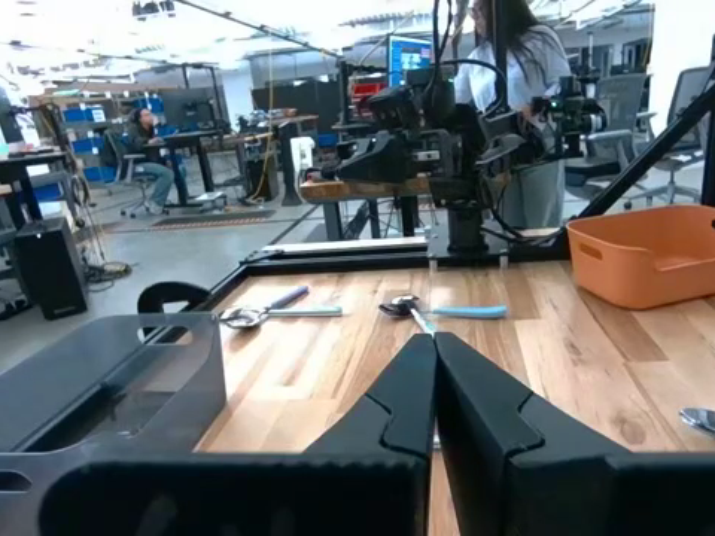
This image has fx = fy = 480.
camera depth of the spot at pixel 88,252:
4.41 m
depth diff the spot at pixel 169,48 - the spot at pixel 283,426:
4.26 m
camera range to the spot at pixel 261,37:
4.64 m
depth of the spot at pixel 133,213:
5.65 m
camera range to the spot at pixel 170,274:
3.67 m
Distance (the spot at pixel 261,37, the spot at pixel 685,166):
3.85 m
